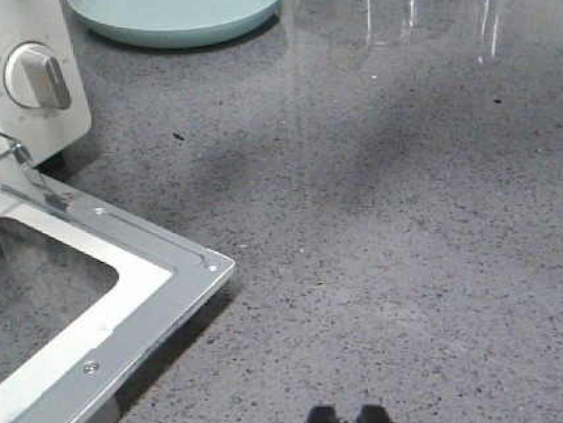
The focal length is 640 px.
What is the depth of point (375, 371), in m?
0.315
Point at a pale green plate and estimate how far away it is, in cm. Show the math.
Pixel: (161, 15)
Edges: (77, 15), (271, 15)
Size in pixels = 271 − 77 = 194 px
Physical size ≈ 16.6 cm
Distance from the camera = focal length × physical size ÷ size in pixels = 640 × 16.6 ÷ 194 = 54.8 cm
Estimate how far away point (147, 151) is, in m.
0.452
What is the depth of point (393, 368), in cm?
31.7
